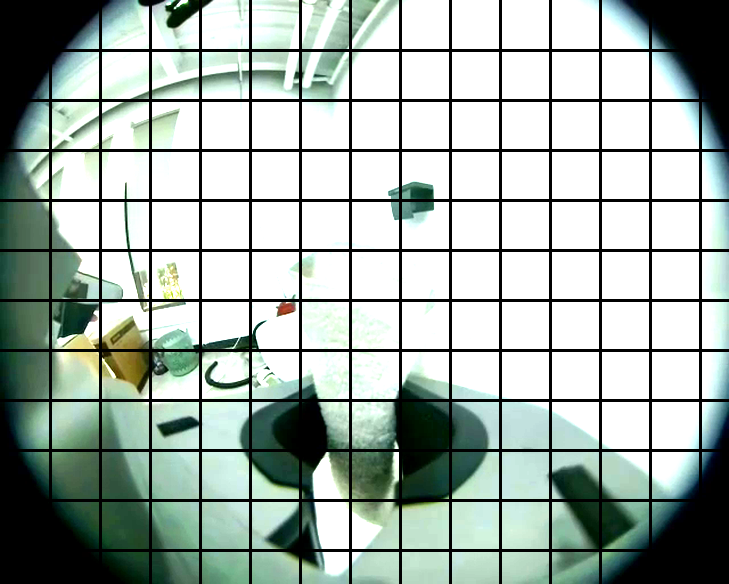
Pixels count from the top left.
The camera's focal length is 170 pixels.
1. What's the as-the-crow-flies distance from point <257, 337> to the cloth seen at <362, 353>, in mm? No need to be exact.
1084
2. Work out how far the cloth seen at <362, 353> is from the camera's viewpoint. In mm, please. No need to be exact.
72
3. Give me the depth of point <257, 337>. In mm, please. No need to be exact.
908
